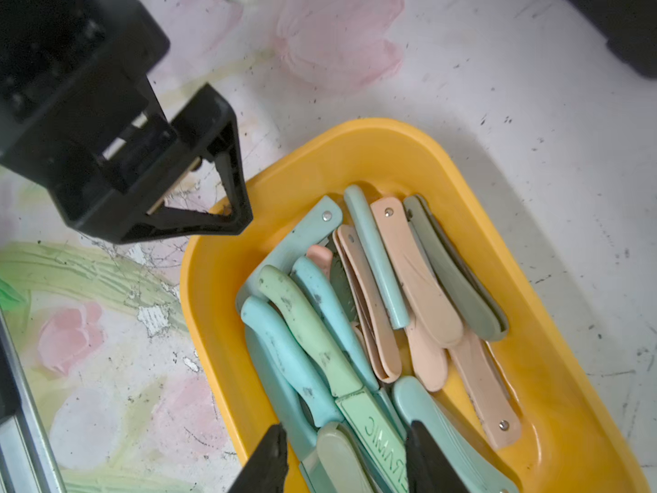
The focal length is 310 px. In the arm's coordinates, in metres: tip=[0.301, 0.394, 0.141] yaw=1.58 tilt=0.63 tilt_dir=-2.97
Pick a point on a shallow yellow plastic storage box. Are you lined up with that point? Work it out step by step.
Shallow yellow plastic storage box: at (580, 425)
Spot straight below the gripper: (359, 387)
Gap right in the image ≈ 0.109 m
Gap up in the image ≈ -0.012 m
Image right, in the arm's axes = (cos(yaw), sin(yaw)) = (cos(1.58), sin(1.58)) = (-0.009, 1.000)
Image up, in the arm's axes = (-sin(yaw), cos(yaw)) = (-1.000, -0.009)
Move = gap right × image right + gap up × image up = 0.109 × (-0.009, 1.000) + (-0.012) × (-1.000, -0.009) = (0.011, 0.109) m
New position = tip + move = (0.301, 0.394) + (0.011, 0.109) = (0.312, 0.503) m
Distance to move = √(0.011² + 0.109²) = 0.110 m
Lined up (within 0.02 m)? 0.110 ≥ 0.02, so no
